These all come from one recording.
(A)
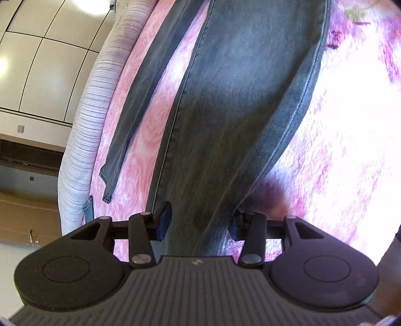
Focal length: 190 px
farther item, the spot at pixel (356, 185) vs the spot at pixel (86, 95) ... spot at pixel (86, 95)
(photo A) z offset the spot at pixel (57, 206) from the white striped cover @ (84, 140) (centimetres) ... 127.5
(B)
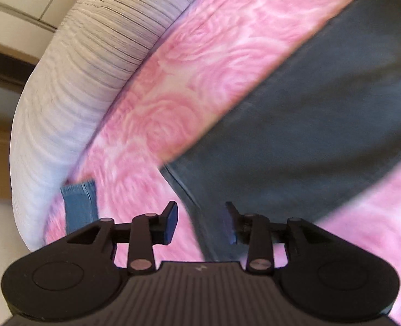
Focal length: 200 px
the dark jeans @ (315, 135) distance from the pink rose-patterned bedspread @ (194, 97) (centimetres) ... 14.9
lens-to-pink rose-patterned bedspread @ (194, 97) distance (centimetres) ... 24.4
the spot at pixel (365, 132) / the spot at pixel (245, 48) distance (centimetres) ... 16.4
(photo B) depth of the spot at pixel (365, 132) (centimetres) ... 13.5
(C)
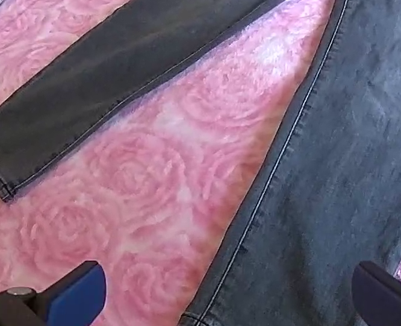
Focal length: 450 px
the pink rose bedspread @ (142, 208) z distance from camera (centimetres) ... 45.3
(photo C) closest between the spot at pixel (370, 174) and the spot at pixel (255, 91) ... spot at pixel (370, 174)
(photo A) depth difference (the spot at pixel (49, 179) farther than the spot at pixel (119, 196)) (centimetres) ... 144.0
